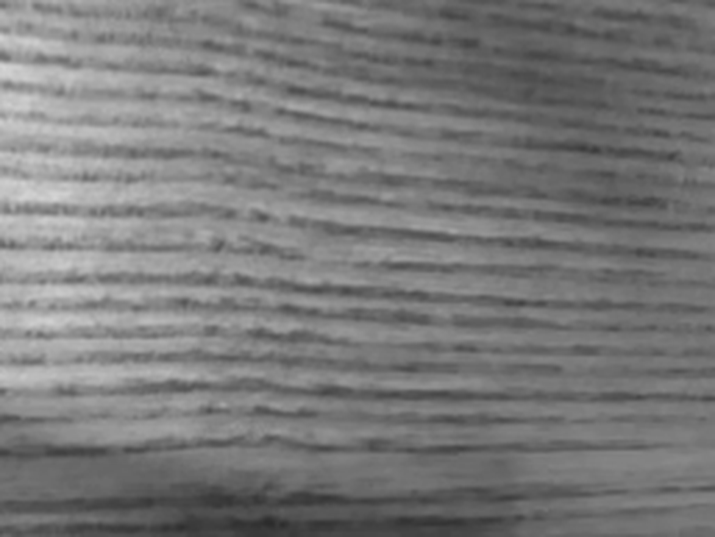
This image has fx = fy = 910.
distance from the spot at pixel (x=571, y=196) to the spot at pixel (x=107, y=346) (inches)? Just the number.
1.9
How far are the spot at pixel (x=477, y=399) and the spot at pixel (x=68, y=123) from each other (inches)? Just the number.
1.9
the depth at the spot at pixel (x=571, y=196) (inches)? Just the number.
3.6
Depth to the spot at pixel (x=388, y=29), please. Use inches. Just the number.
3.4
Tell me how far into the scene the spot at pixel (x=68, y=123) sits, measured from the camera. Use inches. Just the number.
3.4
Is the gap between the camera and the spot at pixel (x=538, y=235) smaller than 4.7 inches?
yes
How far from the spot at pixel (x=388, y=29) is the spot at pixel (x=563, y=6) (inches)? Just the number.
0.7
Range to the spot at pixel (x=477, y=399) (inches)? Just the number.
3.8
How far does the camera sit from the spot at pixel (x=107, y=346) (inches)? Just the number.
3.6
